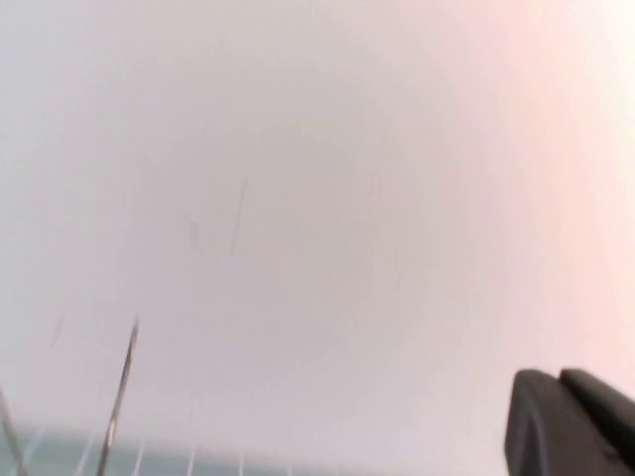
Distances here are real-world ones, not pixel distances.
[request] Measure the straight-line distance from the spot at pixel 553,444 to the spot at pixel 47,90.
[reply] Looks like 15 inches.
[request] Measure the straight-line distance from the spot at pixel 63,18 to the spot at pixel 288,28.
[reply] Looks like 6 inches.
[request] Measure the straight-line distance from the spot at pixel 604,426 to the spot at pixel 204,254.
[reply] Looks like 14 inches.
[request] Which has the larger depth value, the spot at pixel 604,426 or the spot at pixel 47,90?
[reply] The spot at pixel 47,90 is further away.
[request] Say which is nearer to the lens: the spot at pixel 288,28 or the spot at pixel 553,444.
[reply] the spot at pixel 553,444
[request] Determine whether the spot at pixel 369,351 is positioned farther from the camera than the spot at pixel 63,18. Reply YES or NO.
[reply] YES.
